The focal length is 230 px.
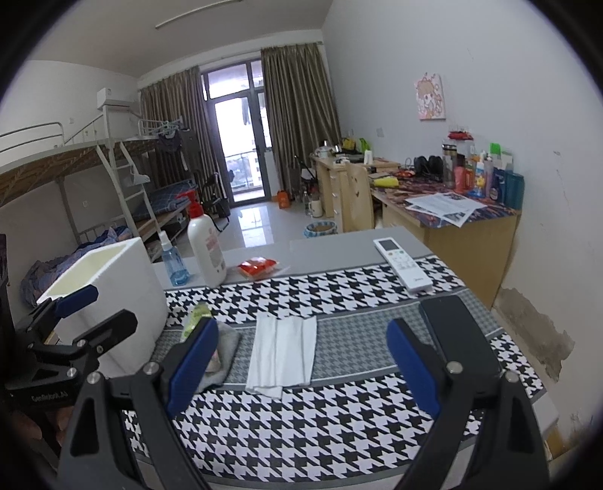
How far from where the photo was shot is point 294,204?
11.618 feet

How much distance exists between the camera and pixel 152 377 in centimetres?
6.2

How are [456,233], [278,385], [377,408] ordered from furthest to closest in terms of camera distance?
[456,233], [278,385], [377,408]

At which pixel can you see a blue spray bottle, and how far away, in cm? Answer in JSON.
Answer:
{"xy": [173, 264], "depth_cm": 46.2}

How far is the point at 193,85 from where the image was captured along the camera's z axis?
2.769 meters

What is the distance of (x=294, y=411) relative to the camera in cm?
21.4

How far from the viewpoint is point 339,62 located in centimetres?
236.7

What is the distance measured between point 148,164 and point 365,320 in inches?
176.55

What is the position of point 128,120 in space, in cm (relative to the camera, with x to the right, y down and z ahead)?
(-293.1, -231.2, 254.9)

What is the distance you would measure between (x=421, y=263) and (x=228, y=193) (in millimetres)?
3937

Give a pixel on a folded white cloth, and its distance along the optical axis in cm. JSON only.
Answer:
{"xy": [283, 352], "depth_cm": 28.5}

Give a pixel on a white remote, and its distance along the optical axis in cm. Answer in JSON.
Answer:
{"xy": [403, 270], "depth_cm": 38.9}

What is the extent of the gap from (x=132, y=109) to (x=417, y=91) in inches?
166.37

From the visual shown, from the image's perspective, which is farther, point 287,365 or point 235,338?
point 235,338

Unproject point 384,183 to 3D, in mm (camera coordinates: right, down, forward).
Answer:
(383, -340, 993)

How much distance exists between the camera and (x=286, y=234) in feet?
8.438

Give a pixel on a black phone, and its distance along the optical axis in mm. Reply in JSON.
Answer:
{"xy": [457, 335], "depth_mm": 247}

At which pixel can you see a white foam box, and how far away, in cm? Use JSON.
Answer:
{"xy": [112, 286], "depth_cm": 23.9}

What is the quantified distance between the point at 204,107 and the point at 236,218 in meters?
2.037

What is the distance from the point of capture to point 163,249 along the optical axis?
44.5cm

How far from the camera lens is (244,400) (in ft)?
0.759

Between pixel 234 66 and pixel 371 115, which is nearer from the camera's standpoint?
pixel 371 115
